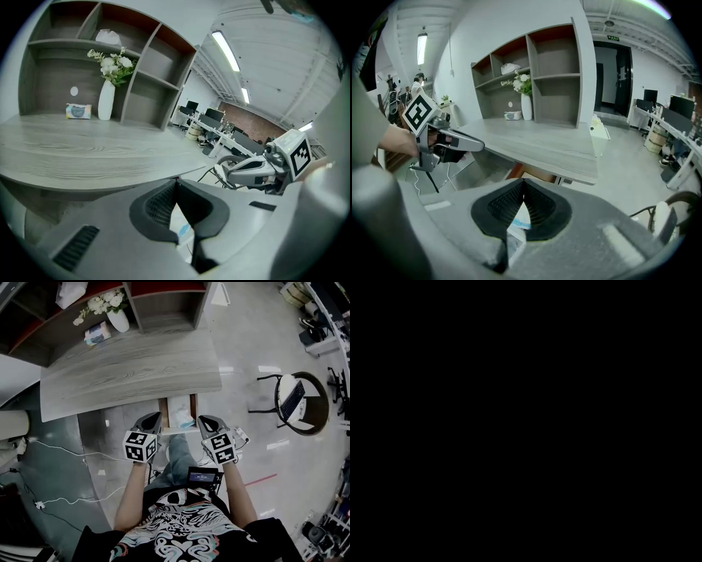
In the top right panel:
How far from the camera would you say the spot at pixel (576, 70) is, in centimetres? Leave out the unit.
34

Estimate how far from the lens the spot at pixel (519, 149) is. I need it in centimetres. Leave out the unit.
31

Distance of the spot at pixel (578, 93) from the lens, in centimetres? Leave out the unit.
40

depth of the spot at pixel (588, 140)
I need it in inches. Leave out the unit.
12

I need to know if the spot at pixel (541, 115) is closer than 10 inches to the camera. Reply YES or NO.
NO

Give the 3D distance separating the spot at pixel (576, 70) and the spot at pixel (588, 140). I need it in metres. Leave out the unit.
0.40

